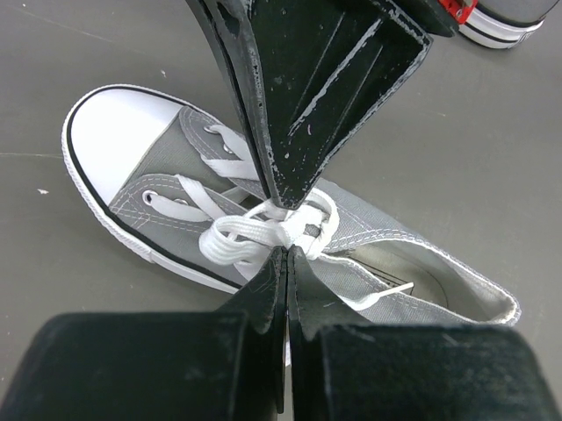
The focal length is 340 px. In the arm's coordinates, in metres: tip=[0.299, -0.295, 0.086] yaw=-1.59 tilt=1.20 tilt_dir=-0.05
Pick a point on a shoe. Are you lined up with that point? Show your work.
Shoe: pixel (167, 177)
Where the gripper would land if lowered straight down: (279, 277)
Error right in the picture ~ -0.061 m
Error up in the picture ~ 0.043 m
Picture right, in the arm's axes = (cos(yaw), sin(yaw)) = (cos(-1.59), sin(-1.59)) = (-0.019, -1.000)
Picture up, in the arm's axes = (-sin(yaw), cos(yaw)) = (1.000, -0.019)
Move = error right * picture right + error up * picture up = -0.061 * (-0.019, -1.000) + 0.043 * (1.000, -0.019) = (0.044, 0.060) m
Goal = tip + move = (0.299, -0.295) + (0.044, 0.060) = (0.343, -0.235) m
Distance to move = sqrt(0.044**2 + 0.060**2) = 0.074 m
Lined up (within 0.02 m)? 0.074 >= 0.02, so no
